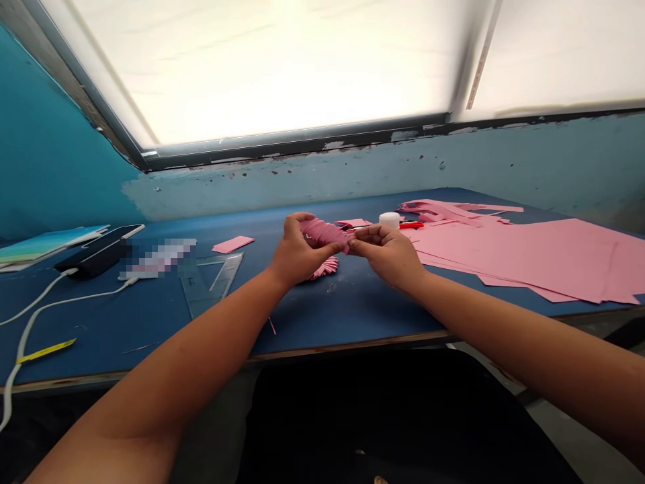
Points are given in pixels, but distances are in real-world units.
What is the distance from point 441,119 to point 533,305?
718mm

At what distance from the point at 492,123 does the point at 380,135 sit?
351mm

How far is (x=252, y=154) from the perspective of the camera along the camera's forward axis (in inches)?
25.94

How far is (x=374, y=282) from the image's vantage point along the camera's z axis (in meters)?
0.312

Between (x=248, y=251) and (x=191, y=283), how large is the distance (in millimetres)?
128

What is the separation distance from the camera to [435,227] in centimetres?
45.4

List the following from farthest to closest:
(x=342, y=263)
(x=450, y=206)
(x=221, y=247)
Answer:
(x=450, y=206) > (x=221, y=247) > (x=342, y=263)

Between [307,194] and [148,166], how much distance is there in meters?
0.515

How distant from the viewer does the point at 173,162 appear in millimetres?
654

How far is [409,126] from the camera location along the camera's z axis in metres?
0.644

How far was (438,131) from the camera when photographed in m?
0.662

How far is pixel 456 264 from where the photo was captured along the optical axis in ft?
1.092

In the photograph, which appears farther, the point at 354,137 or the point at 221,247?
the point at 354,137

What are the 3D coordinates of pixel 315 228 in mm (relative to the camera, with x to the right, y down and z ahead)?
(-10, -24, 288)

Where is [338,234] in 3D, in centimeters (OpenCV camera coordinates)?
(2.2, -1.3, 28.6)

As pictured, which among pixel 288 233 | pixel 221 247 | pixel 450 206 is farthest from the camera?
pixel 450 206

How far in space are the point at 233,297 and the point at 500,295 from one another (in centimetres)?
32.2

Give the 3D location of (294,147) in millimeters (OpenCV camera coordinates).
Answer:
(-87, -391, 657)

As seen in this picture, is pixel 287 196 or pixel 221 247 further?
pixel 287 196

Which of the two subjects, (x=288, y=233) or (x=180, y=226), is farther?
(x=180, y=226)

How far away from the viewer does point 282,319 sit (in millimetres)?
265

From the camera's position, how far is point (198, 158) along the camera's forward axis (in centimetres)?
65.2

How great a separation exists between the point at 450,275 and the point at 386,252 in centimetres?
14.5
